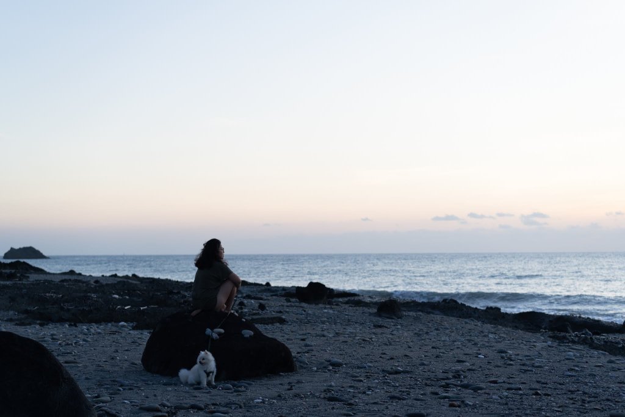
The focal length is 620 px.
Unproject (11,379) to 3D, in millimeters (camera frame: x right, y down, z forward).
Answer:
(-2719, 1546, 5582)

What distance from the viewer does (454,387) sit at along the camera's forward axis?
8.83 meters

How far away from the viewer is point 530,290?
46.8m

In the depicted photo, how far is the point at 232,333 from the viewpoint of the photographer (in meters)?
9.45

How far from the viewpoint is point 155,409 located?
6.95 m

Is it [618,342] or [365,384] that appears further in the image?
[618,342]

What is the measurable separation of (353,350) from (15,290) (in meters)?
15.4

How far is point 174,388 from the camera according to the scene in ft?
27.5

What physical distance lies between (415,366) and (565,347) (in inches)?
237

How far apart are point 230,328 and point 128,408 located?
2.63 meters

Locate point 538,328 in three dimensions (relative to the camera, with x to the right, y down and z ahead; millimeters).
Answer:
(7395, 3923, 20234)

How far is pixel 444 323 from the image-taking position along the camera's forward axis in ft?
60.9

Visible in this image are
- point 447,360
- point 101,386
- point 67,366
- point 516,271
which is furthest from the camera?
point 516,271

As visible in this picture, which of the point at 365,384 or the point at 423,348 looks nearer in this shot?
the point at 365,384

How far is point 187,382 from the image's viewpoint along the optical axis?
28.5 feet

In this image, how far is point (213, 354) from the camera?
9.13 m

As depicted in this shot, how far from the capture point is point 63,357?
34.5 ft

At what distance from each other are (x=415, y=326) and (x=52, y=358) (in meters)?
12.5

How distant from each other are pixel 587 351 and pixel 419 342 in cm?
399

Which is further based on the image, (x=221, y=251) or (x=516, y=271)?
(x=516, y=271)

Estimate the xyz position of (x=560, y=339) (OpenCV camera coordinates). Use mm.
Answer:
(6823, 3592, 16969)

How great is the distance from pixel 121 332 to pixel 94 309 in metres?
3.41

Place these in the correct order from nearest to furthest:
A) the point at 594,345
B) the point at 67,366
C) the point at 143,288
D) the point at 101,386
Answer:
the point at 101,386 → the point at 67,366 → the point at 594,345 → the point at 143,288
